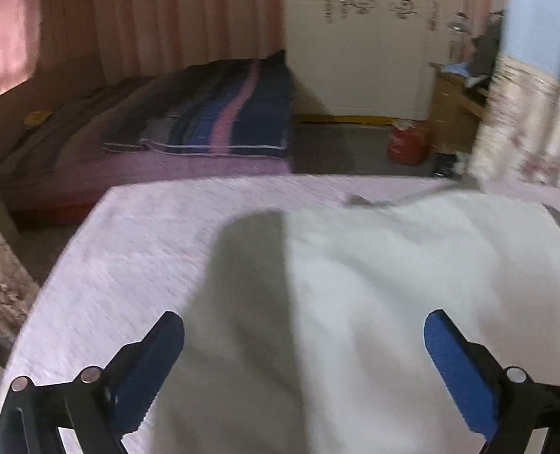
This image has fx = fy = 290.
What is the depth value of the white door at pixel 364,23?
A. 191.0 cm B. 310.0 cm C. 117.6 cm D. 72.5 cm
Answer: A
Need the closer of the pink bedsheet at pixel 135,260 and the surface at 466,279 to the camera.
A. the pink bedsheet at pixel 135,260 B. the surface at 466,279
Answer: B
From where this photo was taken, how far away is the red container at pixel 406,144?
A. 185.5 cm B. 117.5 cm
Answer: A
